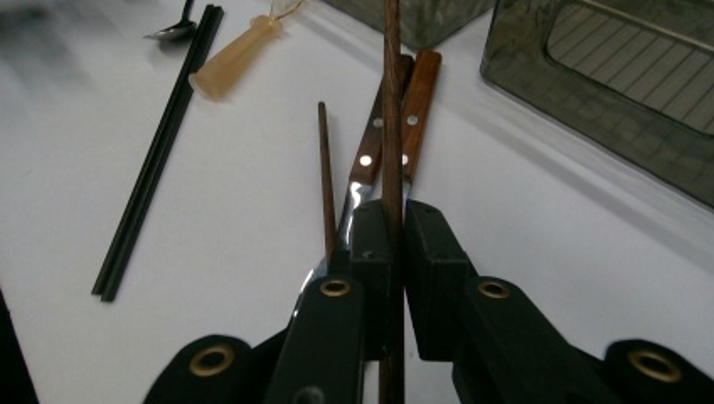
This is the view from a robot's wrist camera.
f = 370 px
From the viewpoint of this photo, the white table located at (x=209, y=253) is eighteen centimetres away.
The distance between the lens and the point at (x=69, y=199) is twenty centimetres.
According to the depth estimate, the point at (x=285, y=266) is seventeen centimetres from the camera.
